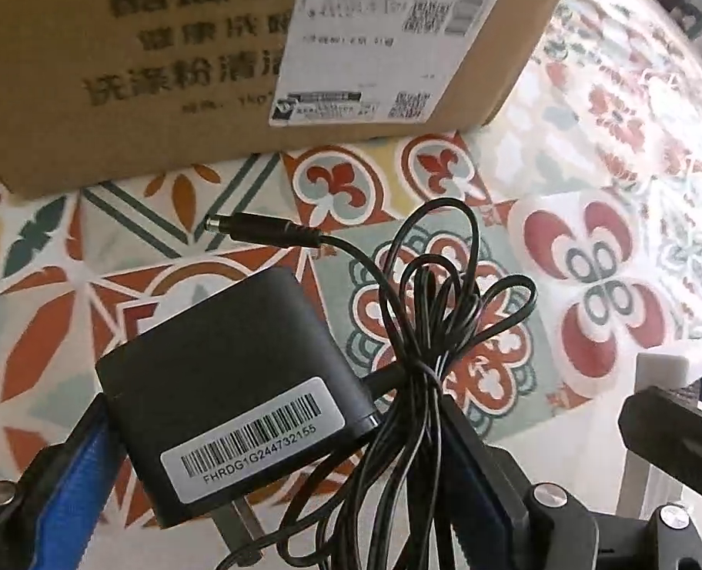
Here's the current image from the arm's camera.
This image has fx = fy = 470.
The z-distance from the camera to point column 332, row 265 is 18.9 centimeters.
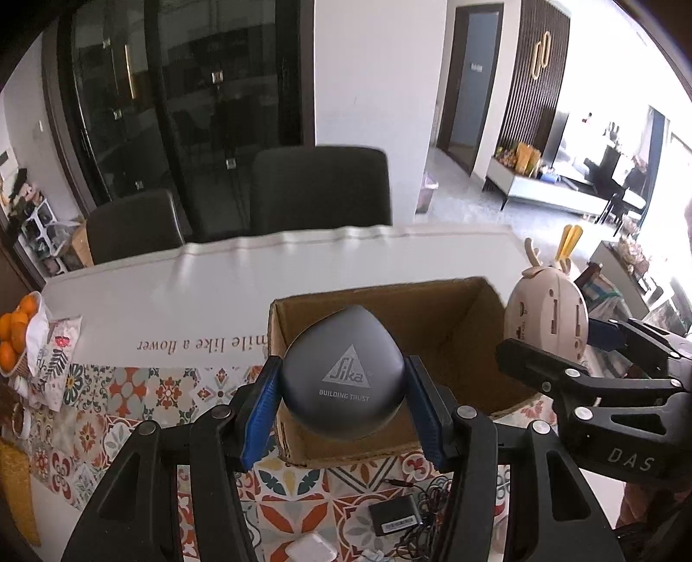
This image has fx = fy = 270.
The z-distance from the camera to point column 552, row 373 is 8.4 centimeters.
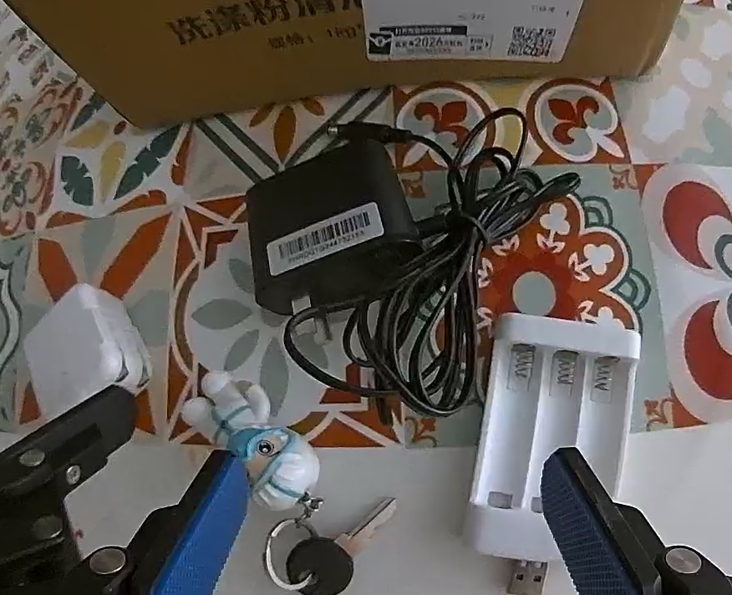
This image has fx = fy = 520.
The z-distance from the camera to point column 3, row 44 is 29.7 centimeters.
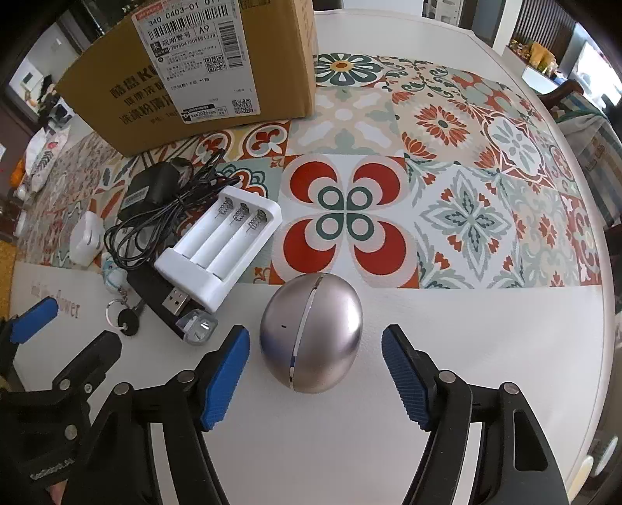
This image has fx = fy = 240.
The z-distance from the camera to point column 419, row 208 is 14.8 centimeters.
